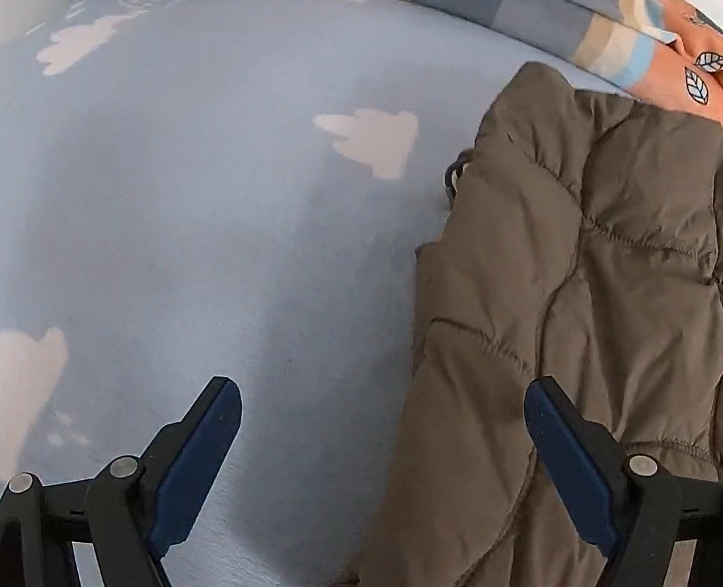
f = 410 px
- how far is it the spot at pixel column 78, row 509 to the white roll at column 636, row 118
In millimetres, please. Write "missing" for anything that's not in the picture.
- missing
- Distance of the olive-brown quilted jacket at column 650, row 326 from the lens (millimetres)? Write "missing" for anything that's not in the picture.
- From where the picture was taken, the olive-brown quilted jacket at column 650, row 326 is about 133 mm away.
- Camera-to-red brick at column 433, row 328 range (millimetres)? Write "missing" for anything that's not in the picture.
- missing
- How far does the camera sit from the spot at pixel column 71, row 195 (millimetres)?
- The spot at pixel column 71, row 195 appears at a camera distance of 224 mm.
